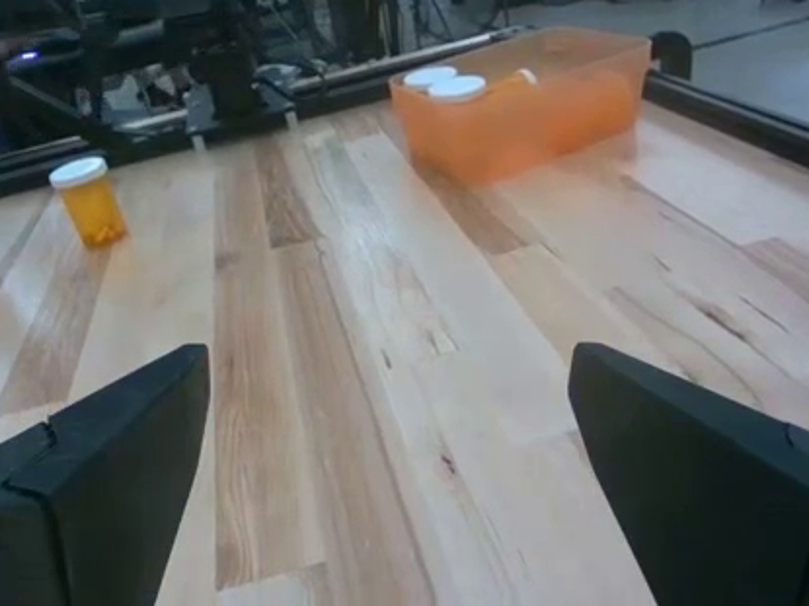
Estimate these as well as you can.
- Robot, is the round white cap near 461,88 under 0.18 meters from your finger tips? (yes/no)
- No
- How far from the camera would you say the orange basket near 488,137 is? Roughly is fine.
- 0.48 meters
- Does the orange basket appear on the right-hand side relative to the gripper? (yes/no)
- Yes
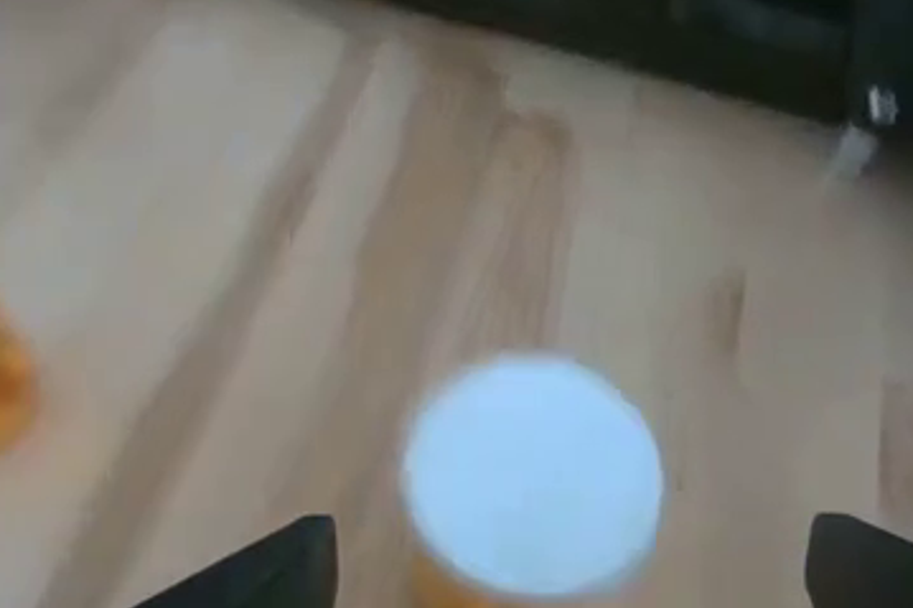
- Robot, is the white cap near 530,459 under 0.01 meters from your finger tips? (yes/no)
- No
